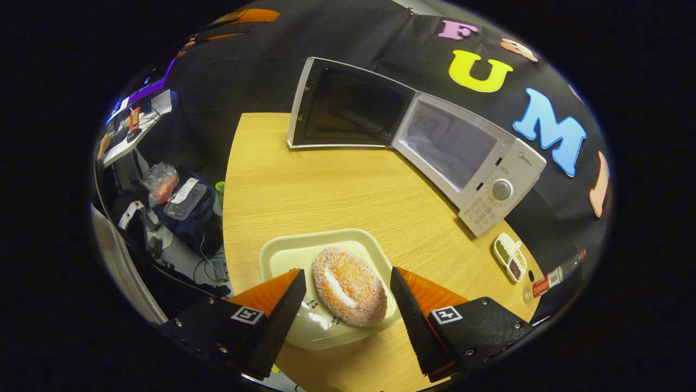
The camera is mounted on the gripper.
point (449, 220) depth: 334 mm
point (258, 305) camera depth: 76 mm
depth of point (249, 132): 401 mm
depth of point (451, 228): 312 mm
